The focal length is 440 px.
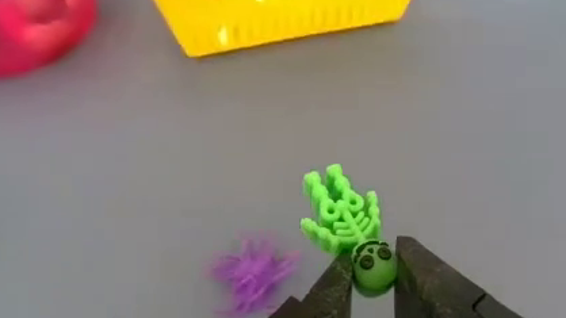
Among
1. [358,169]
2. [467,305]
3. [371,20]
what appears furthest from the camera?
[371,20]

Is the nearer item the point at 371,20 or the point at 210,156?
the point at 210,156

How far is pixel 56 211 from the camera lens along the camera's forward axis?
0.187 meters

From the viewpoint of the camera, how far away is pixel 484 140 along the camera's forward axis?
0.654 feet

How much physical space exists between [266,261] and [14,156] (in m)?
0.130

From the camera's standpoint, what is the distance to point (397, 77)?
0.227 meters

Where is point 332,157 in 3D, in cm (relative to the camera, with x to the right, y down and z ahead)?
(2.3, 0.0, 19.7)

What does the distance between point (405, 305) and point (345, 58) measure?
0.592ft

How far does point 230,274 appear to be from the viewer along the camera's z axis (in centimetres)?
16.3

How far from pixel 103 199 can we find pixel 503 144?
180mm

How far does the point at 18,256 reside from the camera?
0.575 feet

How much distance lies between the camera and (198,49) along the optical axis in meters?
0.238

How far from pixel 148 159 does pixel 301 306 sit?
150 mm

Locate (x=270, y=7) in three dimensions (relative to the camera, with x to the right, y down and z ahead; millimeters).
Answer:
(-6, -75, 224)

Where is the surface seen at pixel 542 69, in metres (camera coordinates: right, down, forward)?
(0.139, -0.048, 0.227)

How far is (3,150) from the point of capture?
210mm

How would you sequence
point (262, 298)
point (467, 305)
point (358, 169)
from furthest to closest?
point (358, 169) > point (262, 298) > point (467, 305)

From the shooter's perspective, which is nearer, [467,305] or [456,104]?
[467,305]

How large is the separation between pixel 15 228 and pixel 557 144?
0.239 metres

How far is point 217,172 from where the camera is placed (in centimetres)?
19.6

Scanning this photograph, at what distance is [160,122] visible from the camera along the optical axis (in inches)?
8.51

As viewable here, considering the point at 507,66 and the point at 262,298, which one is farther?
the point at 507,66

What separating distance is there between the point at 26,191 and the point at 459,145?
193 mm
